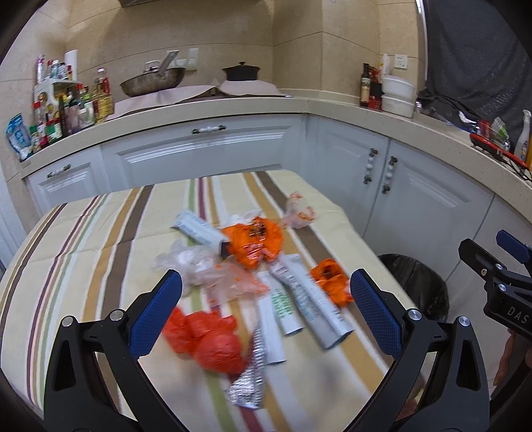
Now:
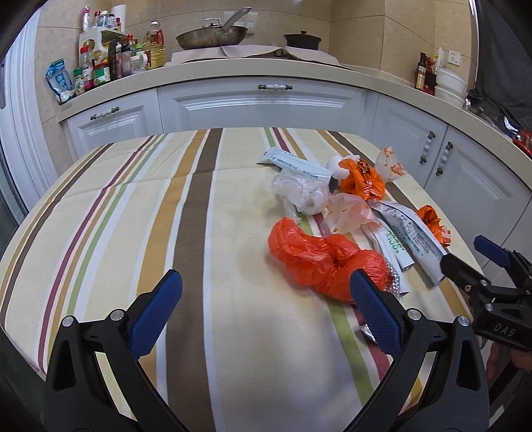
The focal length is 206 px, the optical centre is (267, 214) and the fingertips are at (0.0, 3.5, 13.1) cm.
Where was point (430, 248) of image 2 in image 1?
[319, 312]
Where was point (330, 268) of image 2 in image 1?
[186, 344]
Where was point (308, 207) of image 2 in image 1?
[192, 279]
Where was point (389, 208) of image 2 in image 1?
[282, 267]
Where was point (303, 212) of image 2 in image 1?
[189, 283]
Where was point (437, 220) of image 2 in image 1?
[340, 275]
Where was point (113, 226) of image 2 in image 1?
[63, 293]
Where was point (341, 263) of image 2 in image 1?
[197, 340]
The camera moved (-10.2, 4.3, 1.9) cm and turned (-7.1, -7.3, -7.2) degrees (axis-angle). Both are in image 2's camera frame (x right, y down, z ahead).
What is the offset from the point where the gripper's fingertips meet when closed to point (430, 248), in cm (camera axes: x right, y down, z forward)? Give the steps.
Match in image 1: (319, 312)
Lens distortion: too large to triangulate
Estimated depth ≈ 15.3 cm
Right of the camera ≈ 16.0 cm
Down from the camera ≈ 3.3 cm
From the fingertips = (right, down, depth) − fingertips = (16.0, 3.3, 15.3) − (0.0, 3.5, 13.1) = (16.0, -0.2, 2.2) cm
Between the fingers? no
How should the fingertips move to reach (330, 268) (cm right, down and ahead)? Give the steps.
Match in image 1: (186, 344)
Lens distortion: too large to triangulate
Estimated depth ≈ 13.6 cm
Right of the camera ≈ 4.4 cm
Down from the camera ≈ 3.8 cm
From the fingertips = (right, down, depth) − fingertips = (4.4, 3.8, 13.6) − (0.0, 3.5, 13.1) = (4.4, 0.3, 0.5) cm
Between the fingers? maybe
